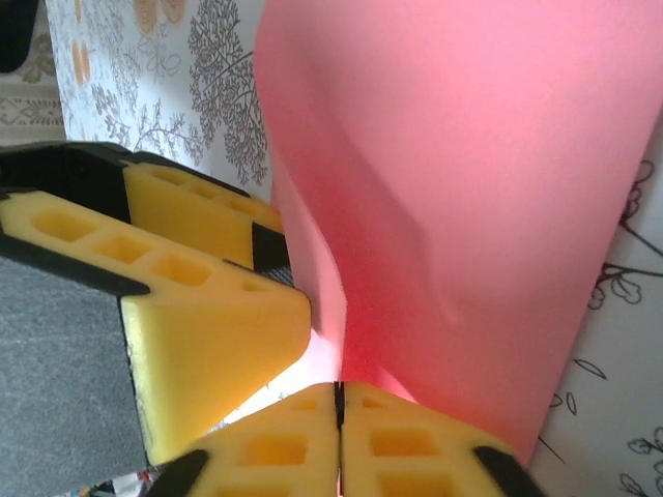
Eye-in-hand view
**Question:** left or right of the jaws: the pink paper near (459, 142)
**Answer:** Right.

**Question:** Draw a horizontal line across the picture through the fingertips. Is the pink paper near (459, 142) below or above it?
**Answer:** Above.

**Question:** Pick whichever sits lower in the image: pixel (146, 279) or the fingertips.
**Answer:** The fingertips.

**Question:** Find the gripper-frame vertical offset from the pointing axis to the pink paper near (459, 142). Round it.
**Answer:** 6cm up.

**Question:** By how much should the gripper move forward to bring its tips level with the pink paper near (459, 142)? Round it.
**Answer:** Roughly 1cm.

